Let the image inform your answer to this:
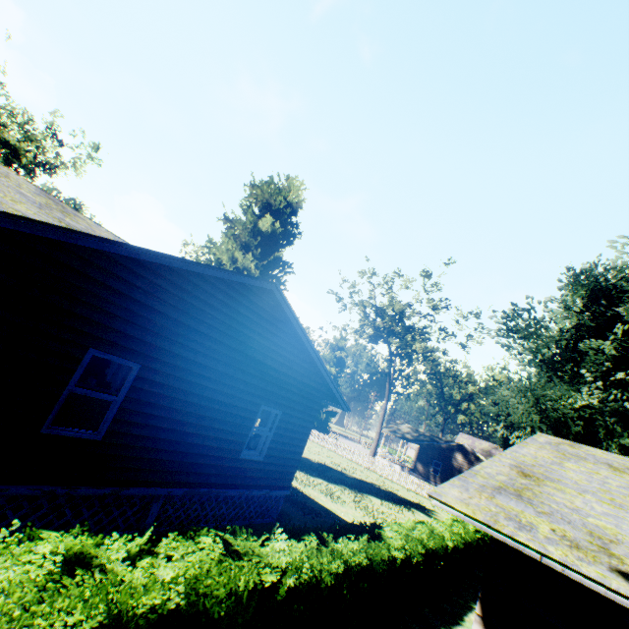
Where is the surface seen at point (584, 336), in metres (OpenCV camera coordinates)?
(15.43, 1.26, 17.98)

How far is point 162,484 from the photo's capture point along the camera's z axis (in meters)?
7.40

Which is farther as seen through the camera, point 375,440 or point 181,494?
point 375,440

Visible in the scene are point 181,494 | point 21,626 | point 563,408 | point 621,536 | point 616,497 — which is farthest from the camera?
point 563,408

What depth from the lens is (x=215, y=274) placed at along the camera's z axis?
7.12m

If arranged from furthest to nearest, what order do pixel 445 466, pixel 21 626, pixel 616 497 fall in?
pixel 445 466 > pixel 616 497 > pixel 21 626

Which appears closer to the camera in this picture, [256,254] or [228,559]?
[228,559]

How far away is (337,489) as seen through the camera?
19.5m

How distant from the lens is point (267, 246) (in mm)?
24656

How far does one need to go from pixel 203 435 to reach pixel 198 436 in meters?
0.17

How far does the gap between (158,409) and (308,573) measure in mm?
4432

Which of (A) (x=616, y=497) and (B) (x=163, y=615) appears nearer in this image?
(B) (x=163, y=615)

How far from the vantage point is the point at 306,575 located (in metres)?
5.20

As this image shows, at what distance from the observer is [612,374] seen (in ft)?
47.3

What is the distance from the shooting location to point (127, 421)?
6574mm

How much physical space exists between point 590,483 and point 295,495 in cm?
1203

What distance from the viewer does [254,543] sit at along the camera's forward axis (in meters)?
5.06

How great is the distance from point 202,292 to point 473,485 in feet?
22.0

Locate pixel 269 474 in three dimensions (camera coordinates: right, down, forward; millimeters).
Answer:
(-1467, 5241, 10320)

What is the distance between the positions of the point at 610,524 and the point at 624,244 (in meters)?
26.2

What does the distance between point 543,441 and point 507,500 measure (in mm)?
4856

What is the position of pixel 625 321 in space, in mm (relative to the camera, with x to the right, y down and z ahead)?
(16320, 387, 16500)

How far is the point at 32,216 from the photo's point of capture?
639 cm
